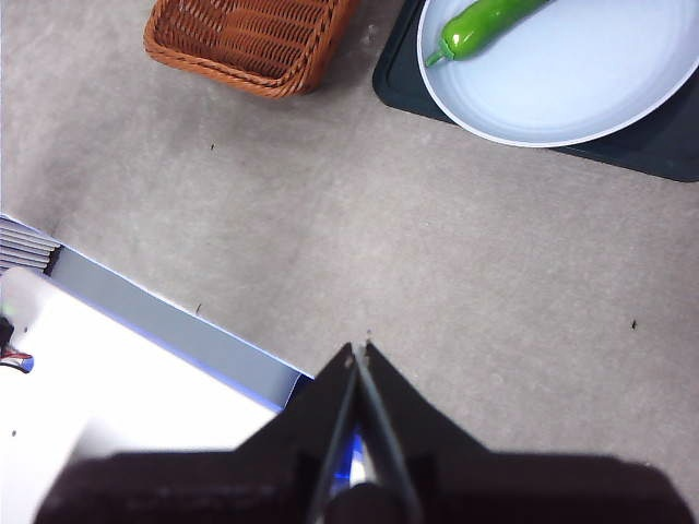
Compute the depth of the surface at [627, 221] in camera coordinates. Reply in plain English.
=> Relative to the camera, the surface at [627, 221] sits at a depth of 13.2 inches.
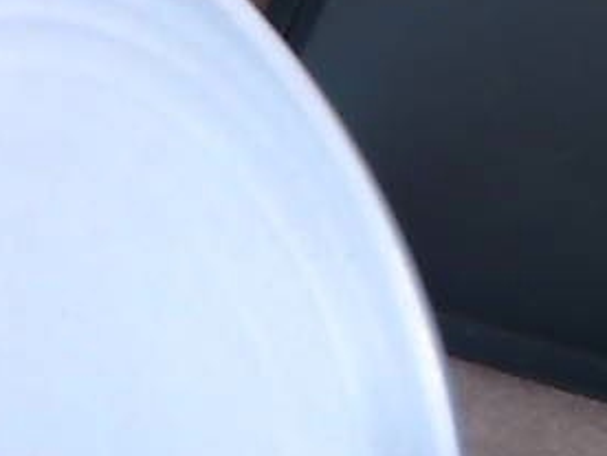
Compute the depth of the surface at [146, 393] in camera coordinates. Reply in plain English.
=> Relative to the camera, the surface at [146, 393] sits at a depth of 6.6 inches.
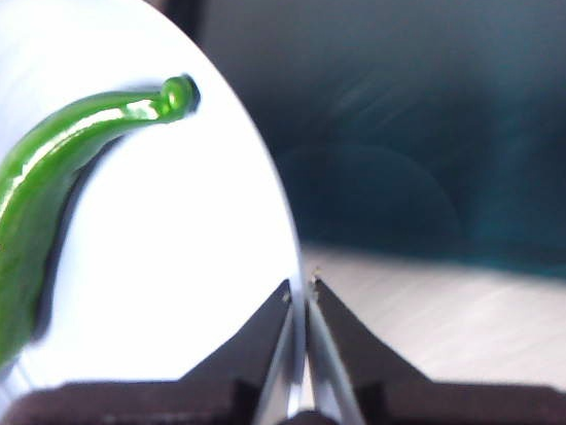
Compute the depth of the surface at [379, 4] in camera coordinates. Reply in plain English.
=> Relative to the camera, the surface at [379, 4] sits at a depth of 9.2 inches.
